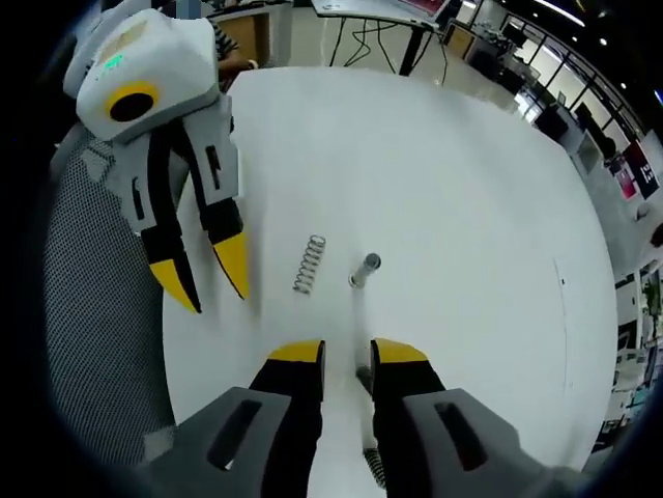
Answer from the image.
distance camera point 250,353
(Unit: inches) Answer in a sentence.
Point 250,353 sits 6.5 inches from the camera.
In the actual world, point 502,326 is how far from point 250,353 in inches? Answer in a sentence.
distance from point 502,326 to point 250,353 is roughly 10.9 inches
distance from point 478,303 to point 447,147 in inches? Answer in a sentence.
From point 478,303 to point 447,147 it is 9.4 inches.
how far away is point 252,286 from the camera in this shot
(Unit: inches) Answer in a sentence.
In camera coordinates, point 252,286 has a depth of 7.4 inches.
